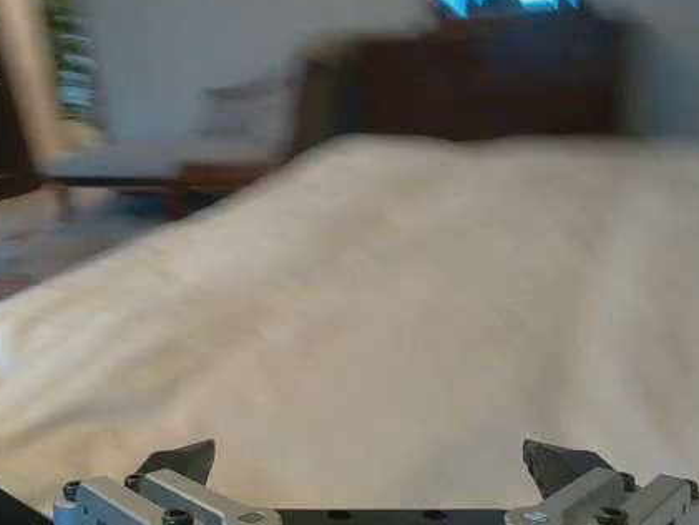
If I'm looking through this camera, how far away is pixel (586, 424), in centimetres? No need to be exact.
Estimated at 42 centimetres.
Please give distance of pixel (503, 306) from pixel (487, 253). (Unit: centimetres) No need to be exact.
I'd say 14 centimetres.
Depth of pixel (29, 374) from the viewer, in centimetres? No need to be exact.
The camera is 56 centimetres from pixel (29, 374).
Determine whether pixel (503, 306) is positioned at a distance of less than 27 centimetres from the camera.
No
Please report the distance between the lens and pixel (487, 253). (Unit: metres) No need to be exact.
It's roughly 0.71 metres from the lens.
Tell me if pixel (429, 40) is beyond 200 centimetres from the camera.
Yes
